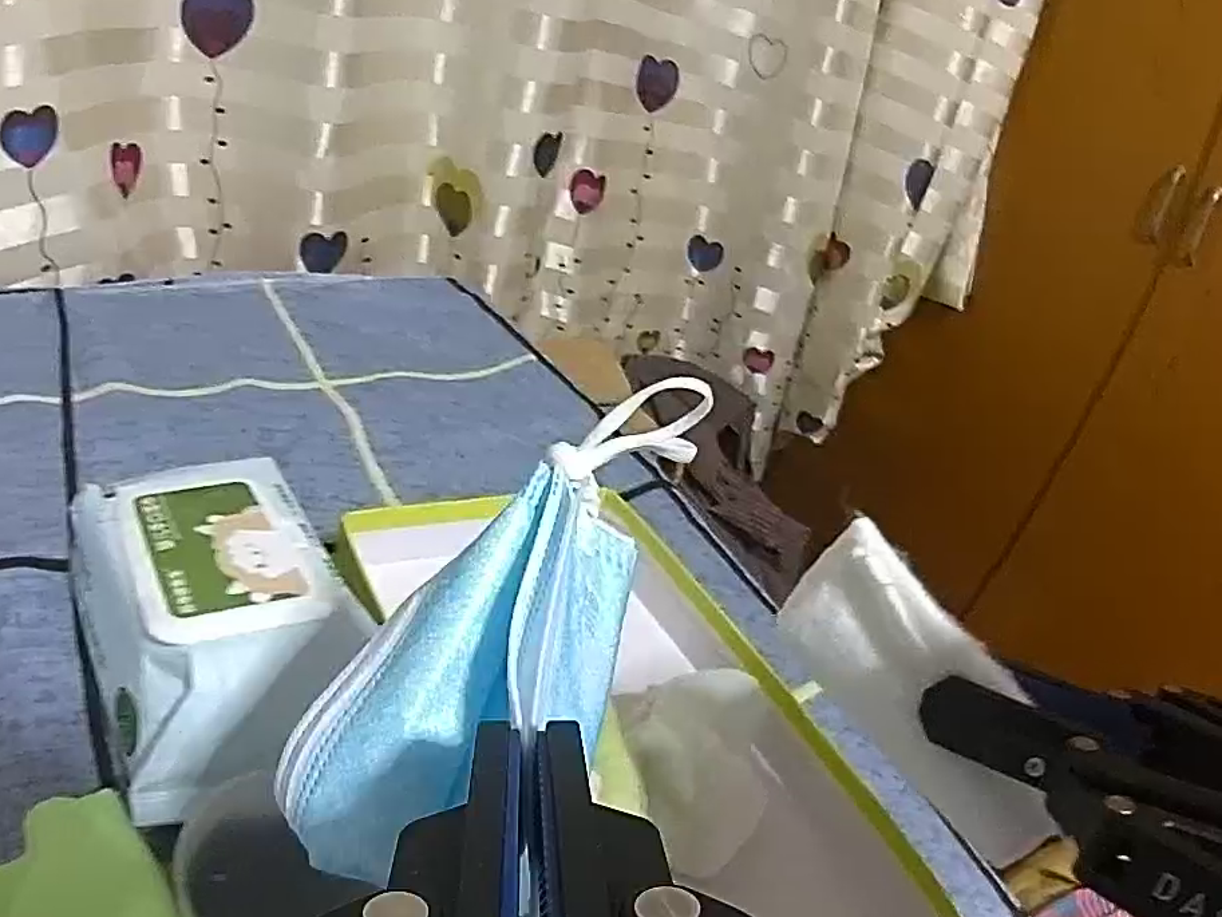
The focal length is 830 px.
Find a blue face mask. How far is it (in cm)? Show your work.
Pixel: (510, 632)
Edge pixels: (447, 565), (602, 713)
Size in the image = sqrt((602 - 447)^2 + (713 - 565)^2) = 214 px
Actual size: about 3.8 cm
Distance = focal length * actual size / size in the image = 830 * 3.8 / 214 = 14.7 cm
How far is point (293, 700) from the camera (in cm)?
25.1
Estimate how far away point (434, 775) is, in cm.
13.2
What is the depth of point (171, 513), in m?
0.289
